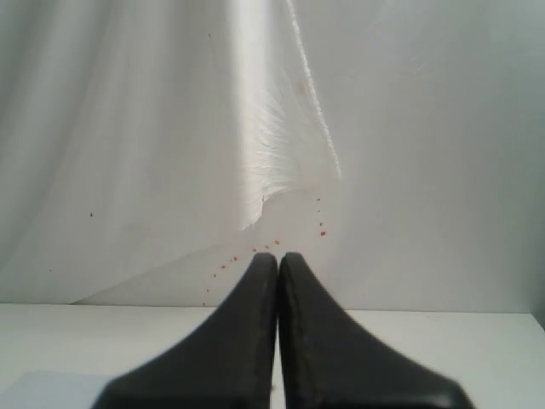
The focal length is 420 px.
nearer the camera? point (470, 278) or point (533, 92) Point (533, 92)
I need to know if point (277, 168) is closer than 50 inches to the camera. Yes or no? Yes
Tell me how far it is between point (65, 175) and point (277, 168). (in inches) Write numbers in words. Fifteen inches
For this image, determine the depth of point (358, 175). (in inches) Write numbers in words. Twenty-six inches
